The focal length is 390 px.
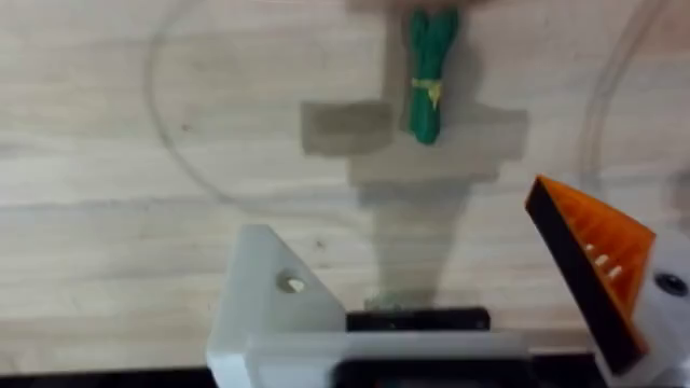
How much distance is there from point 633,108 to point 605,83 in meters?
0.032

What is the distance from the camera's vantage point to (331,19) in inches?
12.19

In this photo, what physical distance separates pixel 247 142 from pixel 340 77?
0.096 meters

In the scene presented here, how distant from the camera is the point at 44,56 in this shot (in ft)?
1.071

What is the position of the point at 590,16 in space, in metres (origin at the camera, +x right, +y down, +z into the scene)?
(0.190, -0.139, 0.300)

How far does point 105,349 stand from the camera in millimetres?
405

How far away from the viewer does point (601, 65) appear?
0.308 m

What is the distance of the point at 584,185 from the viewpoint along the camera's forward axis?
1.095 feet

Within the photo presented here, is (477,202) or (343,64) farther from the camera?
(477,202)

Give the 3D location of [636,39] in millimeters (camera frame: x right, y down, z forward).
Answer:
(228, -123, 303)

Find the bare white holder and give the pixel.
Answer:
(268, 302)

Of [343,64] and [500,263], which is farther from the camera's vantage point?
[500,263]

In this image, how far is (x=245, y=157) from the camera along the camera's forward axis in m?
0.341

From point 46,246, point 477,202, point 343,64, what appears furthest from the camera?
point 46,246

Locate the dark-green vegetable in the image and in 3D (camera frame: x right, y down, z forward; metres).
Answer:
[428,70], at (0.065, -0.096, 0.295)

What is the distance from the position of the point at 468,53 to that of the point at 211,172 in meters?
0.236

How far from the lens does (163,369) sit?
0.408m

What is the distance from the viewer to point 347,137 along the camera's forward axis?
0.332m

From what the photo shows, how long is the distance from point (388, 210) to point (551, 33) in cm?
18.9
